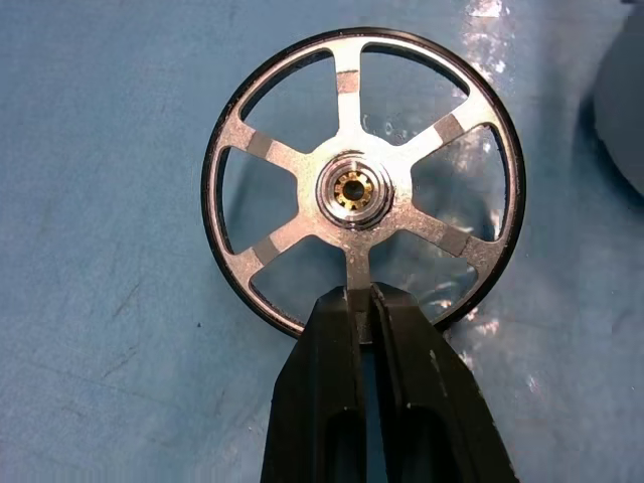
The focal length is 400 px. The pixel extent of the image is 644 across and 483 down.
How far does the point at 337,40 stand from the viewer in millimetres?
93

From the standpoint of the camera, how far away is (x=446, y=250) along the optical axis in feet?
0.320

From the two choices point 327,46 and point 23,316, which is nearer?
point 327,46

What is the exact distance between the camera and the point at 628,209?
11.7 cm

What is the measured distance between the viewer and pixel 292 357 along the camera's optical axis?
7.3 cm

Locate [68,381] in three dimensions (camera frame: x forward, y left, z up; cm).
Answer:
(13.6, 8.8, -4.7)

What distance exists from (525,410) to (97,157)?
175mm

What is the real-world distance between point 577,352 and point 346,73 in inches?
3.82

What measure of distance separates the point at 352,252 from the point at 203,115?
0.094 metres

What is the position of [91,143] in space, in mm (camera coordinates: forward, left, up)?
(162, 96, 42)

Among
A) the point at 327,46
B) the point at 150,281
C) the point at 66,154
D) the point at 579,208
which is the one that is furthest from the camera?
the point at 66,154

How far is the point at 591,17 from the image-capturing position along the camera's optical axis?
135mm

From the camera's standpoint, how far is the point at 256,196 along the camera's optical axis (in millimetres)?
142

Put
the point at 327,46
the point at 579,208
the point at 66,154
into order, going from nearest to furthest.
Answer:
the point at 327,46 < the point at 579,208 < the point at 66,154

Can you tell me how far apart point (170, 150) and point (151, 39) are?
0.186 ft

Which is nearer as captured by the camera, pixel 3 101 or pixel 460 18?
pixel 460 18

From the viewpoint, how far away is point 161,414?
0.128m

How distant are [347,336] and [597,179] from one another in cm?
9.9

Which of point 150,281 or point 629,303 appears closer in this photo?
point 629,303

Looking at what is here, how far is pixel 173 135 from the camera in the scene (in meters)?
0.155

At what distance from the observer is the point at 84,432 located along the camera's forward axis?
0.423ft

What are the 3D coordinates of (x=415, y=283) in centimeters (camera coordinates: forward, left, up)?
(12.2, -2.8, -1.2)

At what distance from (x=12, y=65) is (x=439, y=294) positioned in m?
0.213
